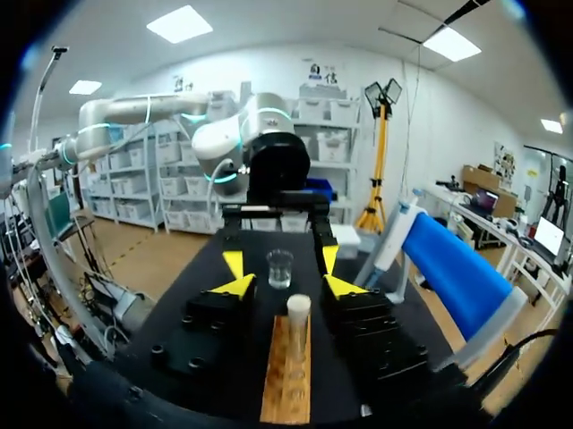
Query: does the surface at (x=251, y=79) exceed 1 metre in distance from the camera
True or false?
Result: true
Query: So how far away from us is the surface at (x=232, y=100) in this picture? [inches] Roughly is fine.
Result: 71 inches
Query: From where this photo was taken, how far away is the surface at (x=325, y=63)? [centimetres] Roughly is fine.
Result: 187 centimetres
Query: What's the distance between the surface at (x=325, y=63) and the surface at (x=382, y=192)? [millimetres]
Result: 1882 millimetres
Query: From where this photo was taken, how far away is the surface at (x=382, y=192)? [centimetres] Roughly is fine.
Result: 233 centimetres
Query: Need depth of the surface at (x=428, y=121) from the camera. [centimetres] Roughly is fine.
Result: 197 centimetres
